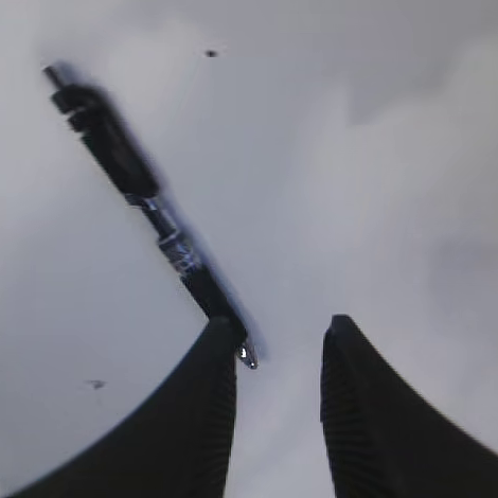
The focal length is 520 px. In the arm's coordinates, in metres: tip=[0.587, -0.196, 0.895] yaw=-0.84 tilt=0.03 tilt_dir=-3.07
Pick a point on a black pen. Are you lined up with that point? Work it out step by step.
Black pen: at (92, 119)
Going straight down, the gripper lands at: (274, 180)
Error right in the image ≈ -0.067 m
Error up in the image ≈ 0.025 m
Image right, in the arm's axes = (cos(yaw), sin(yaw)) = (cos(-0.84), sin(-0.84)) = (0.667, -0.745)
Image up, in the arm's axes = (-sin(yaw), cos(yaw)) = (0.745, 0.667)
Move = error right · image right + error up · image up = -0.067 · (0.667, -0.745) + 0.025 · (0.745, 0.667) = (-0.026, 0.067) m
New position = tip + move = (0.587, -0.196) + (-0.026, 0.067) = (0.561, -0.129) m
Distance to move = √((-0.026)² + 0.067²) = 0.072 m
Lined up (within 0.02 m)? 0.072 ≥ 0.02, so no
